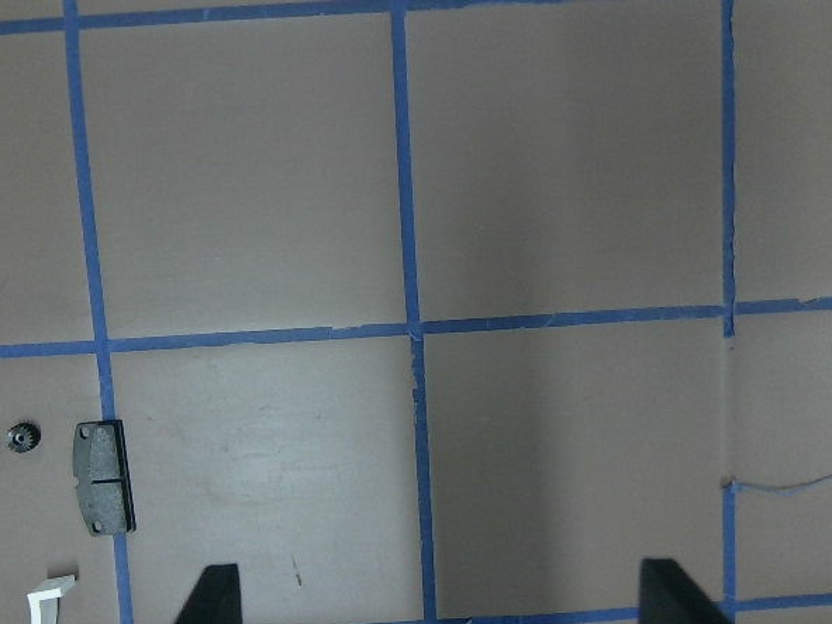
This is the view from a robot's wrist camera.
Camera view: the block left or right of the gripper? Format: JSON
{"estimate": "left"}
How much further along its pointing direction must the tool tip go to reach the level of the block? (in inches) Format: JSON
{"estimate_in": 12.9}
